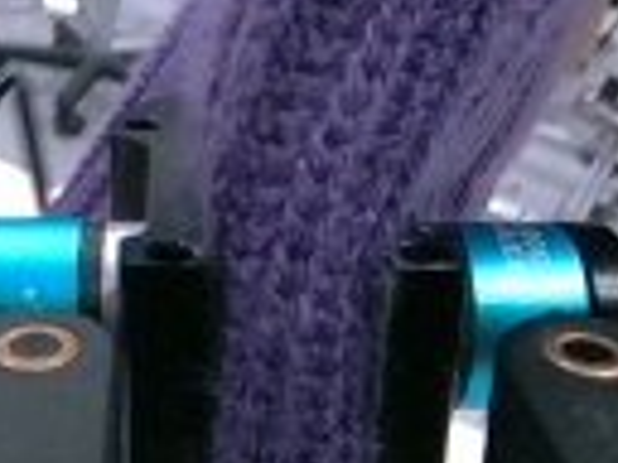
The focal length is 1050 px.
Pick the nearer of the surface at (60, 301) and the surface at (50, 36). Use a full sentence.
In the comparison between the surface at (60, 301) and the surface at (50, 36), the closer to the camera is the surface at (60, 301).

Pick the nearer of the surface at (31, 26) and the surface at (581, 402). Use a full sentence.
In the comparison between the surface at (31, 26) and the surface at (581, 402), the closer to the camera is the surface at (581, 402).

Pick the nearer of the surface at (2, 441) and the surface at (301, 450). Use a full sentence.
In the comparison between the surface at (2, 441) and the surface at (301, 450), the closer to the camera is the surface at (2, 441).

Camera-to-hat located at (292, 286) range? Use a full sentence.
The distance between the camera and the hat located at (292, 286) comes out to 8.8 cm.

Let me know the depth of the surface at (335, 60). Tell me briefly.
The depth of the surface at (335, 60) is 8.5 cm.

